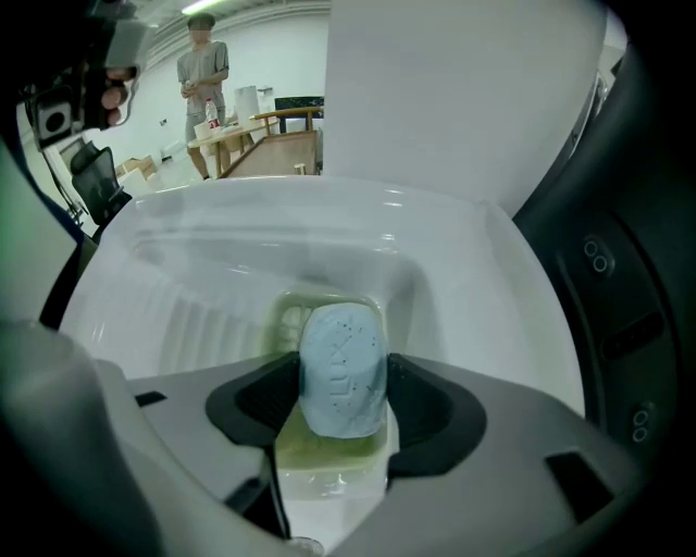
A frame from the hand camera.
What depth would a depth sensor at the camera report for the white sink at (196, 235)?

12.1 cm

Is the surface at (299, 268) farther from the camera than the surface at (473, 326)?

yes

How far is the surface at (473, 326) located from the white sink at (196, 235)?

24.2 cm

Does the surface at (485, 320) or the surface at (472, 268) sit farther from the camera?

the surface at (472, 268)

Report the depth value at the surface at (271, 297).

12.5 cm

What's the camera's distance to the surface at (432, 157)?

12.1 cm

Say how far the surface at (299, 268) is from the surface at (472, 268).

14.1 cm

